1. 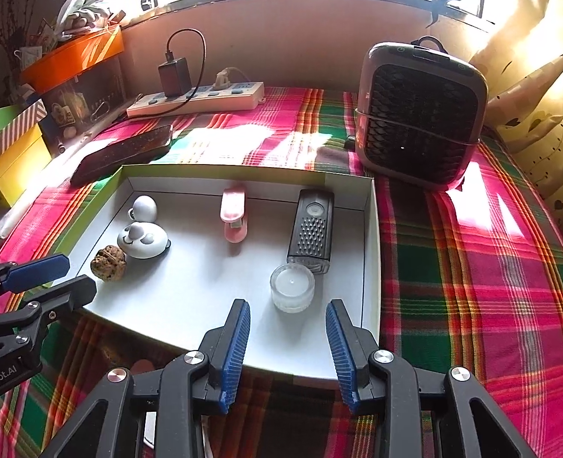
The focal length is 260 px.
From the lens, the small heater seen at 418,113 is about 18.6 cm away.
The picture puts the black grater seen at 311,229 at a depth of 17.7 cm.
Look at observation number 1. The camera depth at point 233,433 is 11.2 cm.
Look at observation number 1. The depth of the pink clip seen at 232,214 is 18.7 cm.
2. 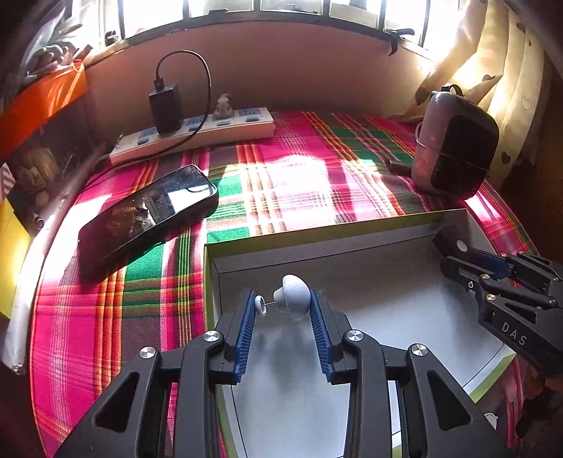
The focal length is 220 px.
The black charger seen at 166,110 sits 23.3 cm from the camera.
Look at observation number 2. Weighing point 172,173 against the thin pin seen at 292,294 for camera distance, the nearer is the thin pin seen at 292,294.
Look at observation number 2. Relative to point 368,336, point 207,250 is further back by 5.0 cm.
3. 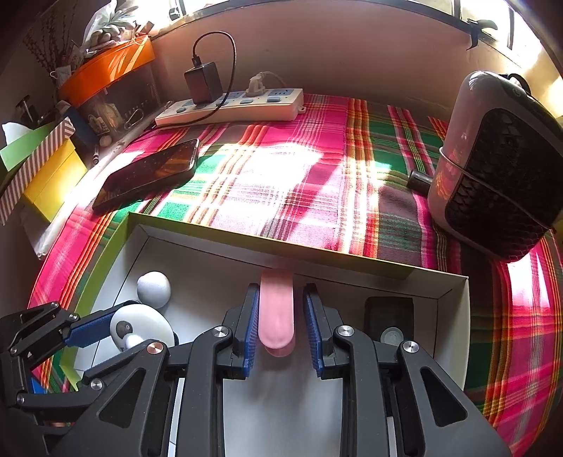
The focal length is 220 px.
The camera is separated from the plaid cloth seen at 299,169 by 19.9 cm.
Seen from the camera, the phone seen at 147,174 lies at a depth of 21.7 cm.
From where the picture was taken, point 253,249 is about 12.7 cm away.
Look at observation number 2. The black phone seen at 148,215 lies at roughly 17.4 cm from the camera.
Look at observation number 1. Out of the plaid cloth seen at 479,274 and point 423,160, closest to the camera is the plaid cloth seen at 479,274.
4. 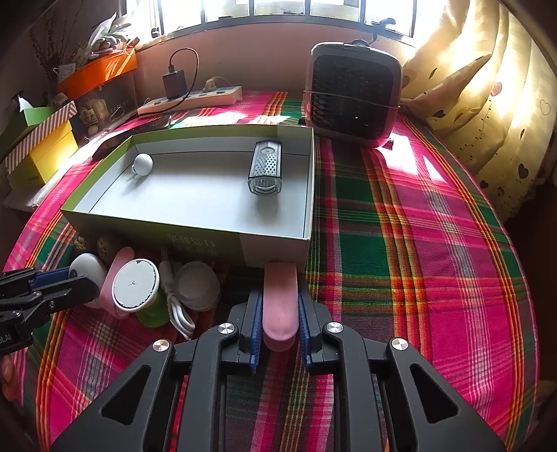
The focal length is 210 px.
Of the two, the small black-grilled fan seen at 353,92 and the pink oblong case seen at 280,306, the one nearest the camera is the pink oblong case.
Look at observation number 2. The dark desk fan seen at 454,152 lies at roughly 16.8 cm from the camera.
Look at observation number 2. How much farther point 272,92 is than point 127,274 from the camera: 22.8 cm.
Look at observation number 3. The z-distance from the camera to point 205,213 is 17.9 cm.
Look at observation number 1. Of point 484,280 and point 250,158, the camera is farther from point 250,158.
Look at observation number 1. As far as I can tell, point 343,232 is 20.1 cm from the camera.
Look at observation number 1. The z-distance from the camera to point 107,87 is 45.8 cm.
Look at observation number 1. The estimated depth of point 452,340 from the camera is 13.8 cm.
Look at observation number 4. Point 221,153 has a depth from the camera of 23.1 cm.
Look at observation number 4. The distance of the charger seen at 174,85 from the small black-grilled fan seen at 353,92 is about 39.4 cm.
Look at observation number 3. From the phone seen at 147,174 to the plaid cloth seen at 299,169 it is 17.6 cm.
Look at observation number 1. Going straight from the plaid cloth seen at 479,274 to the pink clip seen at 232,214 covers 20.3 cm.
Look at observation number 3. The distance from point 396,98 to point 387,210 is 31.0 cm.
